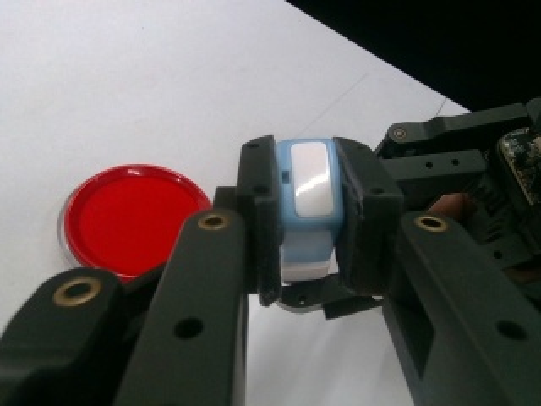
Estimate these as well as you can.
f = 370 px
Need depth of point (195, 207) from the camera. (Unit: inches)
Roughly 8.3in.
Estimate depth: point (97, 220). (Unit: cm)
Estimated at 18.8cm.
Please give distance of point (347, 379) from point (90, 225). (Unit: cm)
They're about 15.3cm apart.
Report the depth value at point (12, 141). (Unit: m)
I'd say 0.217m.
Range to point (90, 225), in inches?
I'd say 7.3in.
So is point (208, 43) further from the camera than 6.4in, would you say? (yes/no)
Yes.
